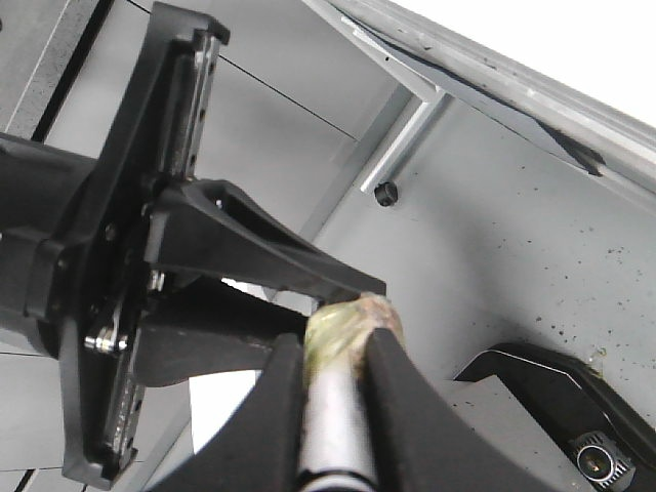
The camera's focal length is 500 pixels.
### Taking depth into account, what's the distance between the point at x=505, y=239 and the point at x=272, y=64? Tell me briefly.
24.5 inches

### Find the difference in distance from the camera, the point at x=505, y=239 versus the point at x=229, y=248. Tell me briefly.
37.4 inches behind.

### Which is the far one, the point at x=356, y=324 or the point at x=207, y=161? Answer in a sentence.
The point at x=207, y=161, it's more distant.

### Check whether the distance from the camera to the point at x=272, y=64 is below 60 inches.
yep

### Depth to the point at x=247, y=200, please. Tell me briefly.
7.1 inches.

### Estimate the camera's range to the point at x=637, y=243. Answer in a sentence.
That's 36.5 inches.

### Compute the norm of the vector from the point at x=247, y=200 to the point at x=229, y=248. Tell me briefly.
Somewhere around 1.5 inches.

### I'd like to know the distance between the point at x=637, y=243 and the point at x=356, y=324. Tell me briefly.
38.8 inches or so.

